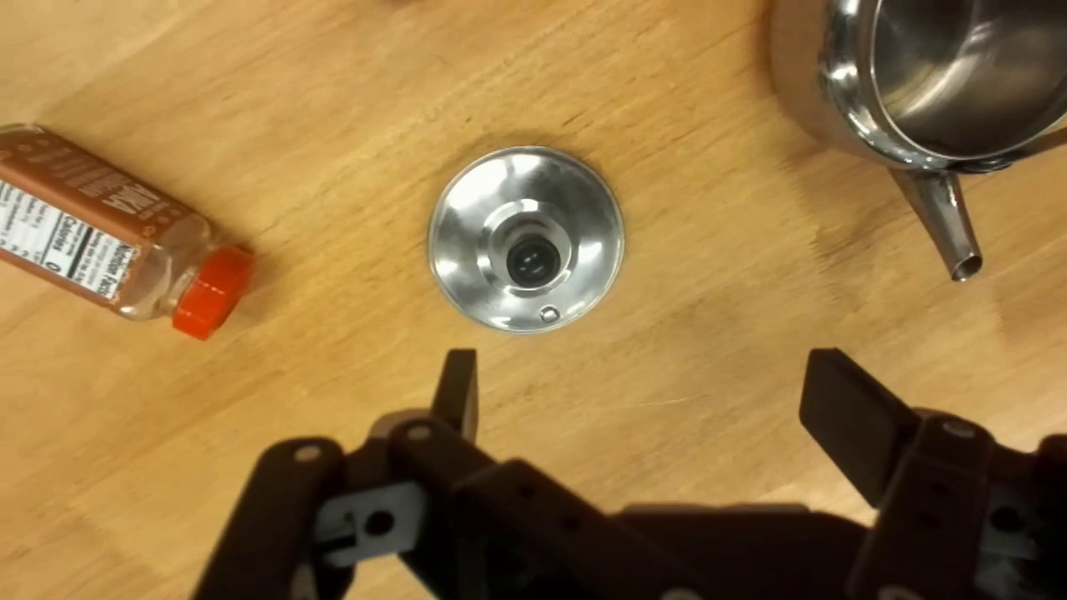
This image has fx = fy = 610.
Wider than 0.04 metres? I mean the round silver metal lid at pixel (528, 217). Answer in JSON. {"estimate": true}
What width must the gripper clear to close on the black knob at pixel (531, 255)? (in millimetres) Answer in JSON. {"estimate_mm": 24}
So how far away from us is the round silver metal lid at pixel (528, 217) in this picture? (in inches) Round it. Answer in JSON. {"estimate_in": 11}
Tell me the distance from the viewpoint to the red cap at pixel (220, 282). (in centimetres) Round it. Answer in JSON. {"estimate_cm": 26}
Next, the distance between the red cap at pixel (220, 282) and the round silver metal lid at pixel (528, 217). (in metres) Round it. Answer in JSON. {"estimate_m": 0.14}
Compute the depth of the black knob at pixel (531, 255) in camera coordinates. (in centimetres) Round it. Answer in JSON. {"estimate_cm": 28}
